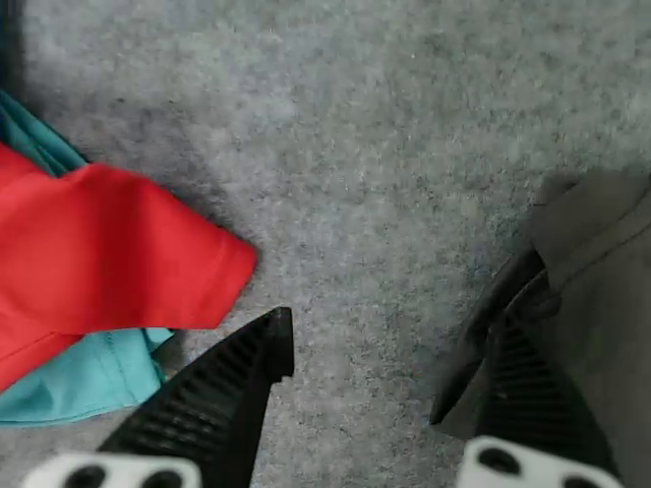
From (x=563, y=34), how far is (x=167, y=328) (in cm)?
19.9

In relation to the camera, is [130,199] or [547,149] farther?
[547,149]

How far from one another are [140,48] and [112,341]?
120 mm

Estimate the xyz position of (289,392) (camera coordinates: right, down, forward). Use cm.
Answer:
(-1.2, 7.4, 22.3)

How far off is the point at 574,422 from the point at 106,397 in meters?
0.19

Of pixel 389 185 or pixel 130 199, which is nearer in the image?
pixel 130 199

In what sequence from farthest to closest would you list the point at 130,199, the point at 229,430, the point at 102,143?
the point at 102,143
the point at 130,199
the point at 229,430

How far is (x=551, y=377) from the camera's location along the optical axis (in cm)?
9.2

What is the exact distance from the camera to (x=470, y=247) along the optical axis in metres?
0.20

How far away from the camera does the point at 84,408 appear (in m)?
0.20

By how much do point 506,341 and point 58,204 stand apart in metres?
0.13

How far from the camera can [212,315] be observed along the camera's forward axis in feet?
0.64

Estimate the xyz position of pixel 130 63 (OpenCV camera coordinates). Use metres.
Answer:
(-0.071, -0.068, 0.179)

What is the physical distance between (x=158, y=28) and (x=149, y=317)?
111 mm

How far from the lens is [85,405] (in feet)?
0.67

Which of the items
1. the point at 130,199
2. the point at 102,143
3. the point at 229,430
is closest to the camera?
the point at 229,430

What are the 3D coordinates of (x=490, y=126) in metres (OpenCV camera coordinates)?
(0.071, -0.046, 0.188)

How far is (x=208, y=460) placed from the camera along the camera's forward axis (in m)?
0.08

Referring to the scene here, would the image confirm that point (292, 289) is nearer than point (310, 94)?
No

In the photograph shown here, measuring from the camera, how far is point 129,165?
0.623ft

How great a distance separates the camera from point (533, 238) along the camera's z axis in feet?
0.62

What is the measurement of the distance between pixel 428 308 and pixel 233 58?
13.5 cm

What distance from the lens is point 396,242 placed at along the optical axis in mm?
202
